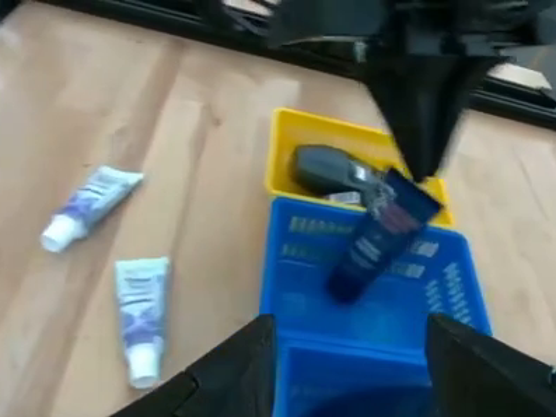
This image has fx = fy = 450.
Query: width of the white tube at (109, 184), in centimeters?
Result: Approx. 2.7cm
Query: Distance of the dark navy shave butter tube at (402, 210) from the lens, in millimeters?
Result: Approx. 287mm
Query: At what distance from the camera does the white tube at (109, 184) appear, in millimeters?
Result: Approx. 352mm
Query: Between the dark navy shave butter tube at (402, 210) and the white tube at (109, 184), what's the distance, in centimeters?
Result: Approx. 22.5cm
